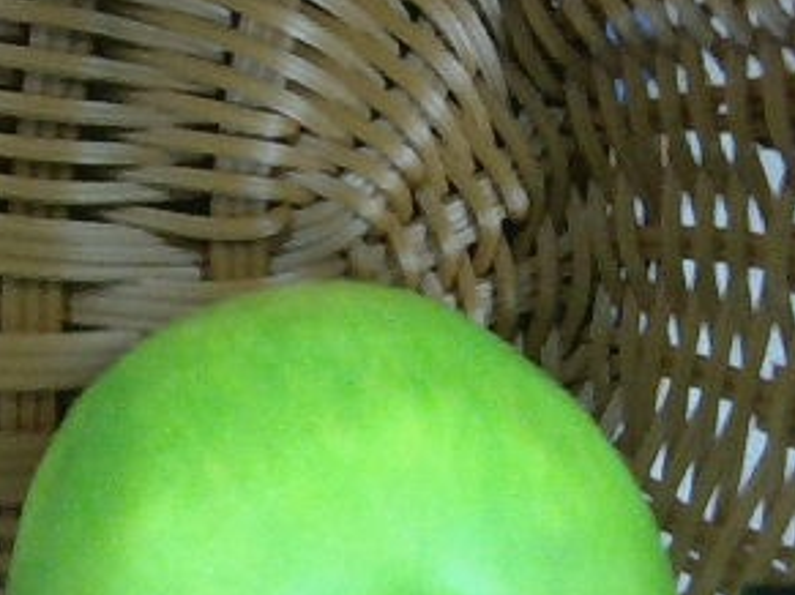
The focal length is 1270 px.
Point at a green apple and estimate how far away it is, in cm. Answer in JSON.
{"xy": [345, 574], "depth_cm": 12.9}
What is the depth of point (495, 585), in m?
0.130
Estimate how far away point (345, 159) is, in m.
0.183
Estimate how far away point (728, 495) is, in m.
0.186
